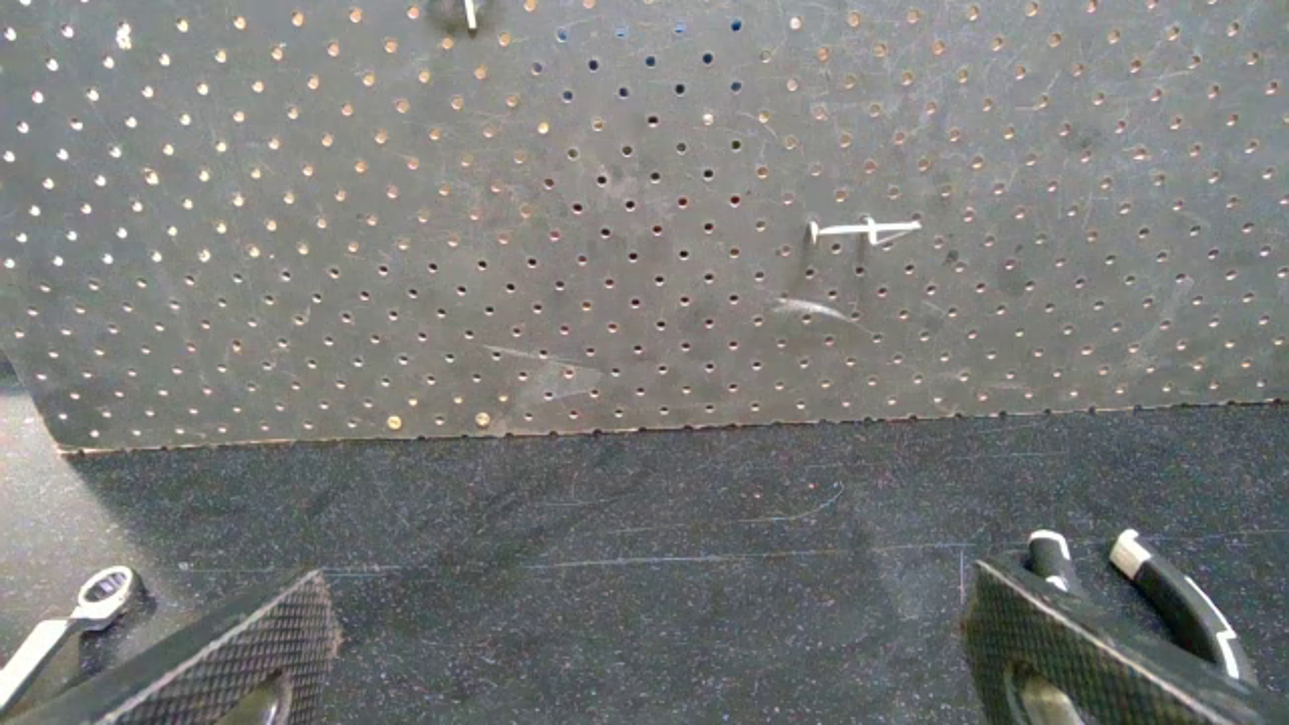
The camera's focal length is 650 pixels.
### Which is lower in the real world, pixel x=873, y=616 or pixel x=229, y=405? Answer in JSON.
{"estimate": "pixel x=873, y=616"}

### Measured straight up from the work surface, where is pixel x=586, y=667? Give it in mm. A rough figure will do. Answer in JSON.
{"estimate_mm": 0}

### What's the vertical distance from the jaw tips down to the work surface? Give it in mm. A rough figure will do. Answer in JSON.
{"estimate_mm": 147}

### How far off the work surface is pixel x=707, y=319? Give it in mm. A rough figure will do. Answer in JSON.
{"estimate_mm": 69}

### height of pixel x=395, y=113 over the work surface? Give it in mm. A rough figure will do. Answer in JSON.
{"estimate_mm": 180}

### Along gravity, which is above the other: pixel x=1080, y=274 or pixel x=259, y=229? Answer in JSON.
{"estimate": "pixel x=259, y=229"}

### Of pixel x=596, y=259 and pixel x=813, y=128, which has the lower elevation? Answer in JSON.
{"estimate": "pixel x=596, y=259"}

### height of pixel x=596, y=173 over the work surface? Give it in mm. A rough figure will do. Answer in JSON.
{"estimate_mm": 147}

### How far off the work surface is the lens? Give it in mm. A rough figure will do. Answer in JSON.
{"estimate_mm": 227}

